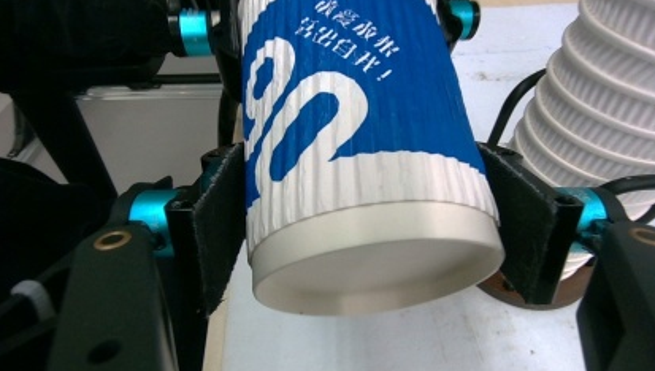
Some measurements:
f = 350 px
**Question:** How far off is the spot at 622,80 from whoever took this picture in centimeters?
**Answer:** Roughly 13cm.

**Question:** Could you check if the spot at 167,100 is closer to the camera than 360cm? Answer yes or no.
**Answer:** yes

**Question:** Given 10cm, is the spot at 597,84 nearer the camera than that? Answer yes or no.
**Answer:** no

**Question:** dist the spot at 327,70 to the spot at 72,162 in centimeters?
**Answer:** Roughly 48cm.

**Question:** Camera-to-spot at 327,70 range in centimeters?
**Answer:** Roughly 8cm from the viewpoint.

